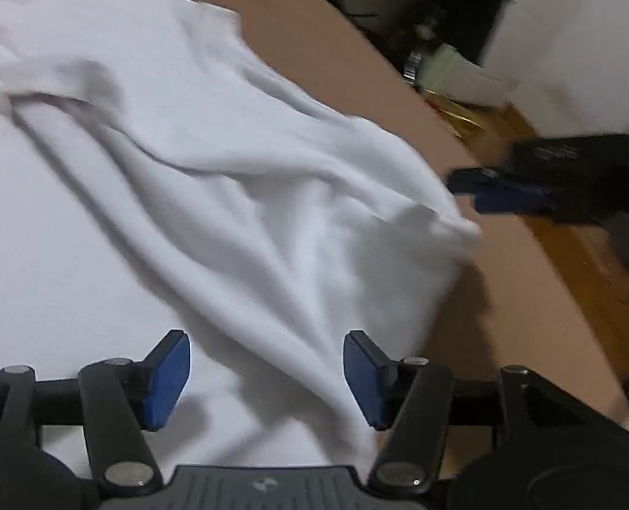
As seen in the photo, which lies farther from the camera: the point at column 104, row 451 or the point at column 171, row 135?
the point at column 171, row 135

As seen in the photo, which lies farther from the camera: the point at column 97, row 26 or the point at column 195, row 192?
the point at column 97, row 26

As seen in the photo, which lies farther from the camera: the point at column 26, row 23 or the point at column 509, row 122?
the point at column 509, row 122

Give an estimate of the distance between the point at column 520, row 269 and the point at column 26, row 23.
~44.1 centimeters

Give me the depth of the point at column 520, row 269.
~39.1 centimeters

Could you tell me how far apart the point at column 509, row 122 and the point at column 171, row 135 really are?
~334.9 centimeters

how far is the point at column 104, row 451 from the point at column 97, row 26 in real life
~31.0 centimeters

